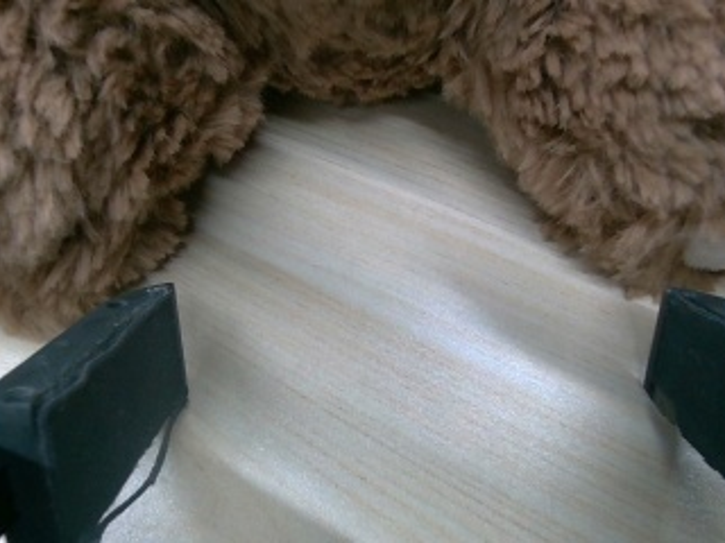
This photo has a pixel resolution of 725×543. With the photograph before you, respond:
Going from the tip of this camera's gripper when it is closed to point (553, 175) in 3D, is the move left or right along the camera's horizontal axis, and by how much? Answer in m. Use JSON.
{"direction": "right", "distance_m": 0.026}

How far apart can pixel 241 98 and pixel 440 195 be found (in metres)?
0.050

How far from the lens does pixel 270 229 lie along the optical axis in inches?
4.51

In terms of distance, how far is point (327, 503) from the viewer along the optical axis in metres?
0.088

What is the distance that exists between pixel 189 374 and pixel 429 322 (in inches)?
1.97

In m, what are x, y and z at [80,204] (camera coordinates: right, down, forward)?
(-0.047, -0.011, 0.082)

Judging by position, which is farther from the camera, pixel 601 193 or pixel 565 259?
pixel 565 259

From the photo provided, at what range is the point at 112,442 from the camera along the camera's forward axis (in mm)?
65

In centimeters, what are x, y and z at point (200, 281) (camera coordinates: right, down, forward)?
(-3.5, 0.2, 10.9)

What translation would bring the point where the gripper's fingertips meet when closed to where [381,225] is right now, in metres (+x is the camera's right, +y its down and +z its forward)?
(-0.006, -0.017, 0.002)

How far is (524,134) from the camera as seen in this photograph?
9.3 cm

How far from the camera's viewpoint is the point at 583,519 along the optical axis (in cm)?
8.5

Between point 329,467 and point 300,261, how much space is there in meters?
0.044

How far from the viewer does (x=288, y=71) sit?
109mm

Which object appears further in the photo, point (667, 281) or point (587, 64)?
point (667, 281)

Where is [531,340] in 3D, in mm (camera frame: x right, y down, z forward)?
(35, 14, 100)

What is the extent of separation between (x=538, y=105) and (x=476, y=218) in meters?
0.033

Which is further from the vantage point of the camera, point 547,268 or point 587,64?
point 547,268

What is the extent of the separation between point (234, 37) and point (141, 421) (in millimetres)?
73

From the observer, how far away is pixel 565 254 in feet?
0.359

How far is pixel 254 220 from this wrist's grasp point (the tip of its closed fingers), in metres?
0.040

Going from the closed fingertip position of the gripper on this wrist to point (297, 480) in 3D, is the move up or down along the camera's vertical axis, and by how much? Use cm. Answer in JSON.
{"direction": "down", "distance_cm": 3.2}

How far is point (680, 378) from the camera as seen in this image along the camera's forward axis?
0.075 meters

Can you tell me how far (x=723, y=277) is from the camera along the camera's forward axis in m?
0.103

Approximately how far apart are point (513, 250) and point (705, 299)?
0.042 meters
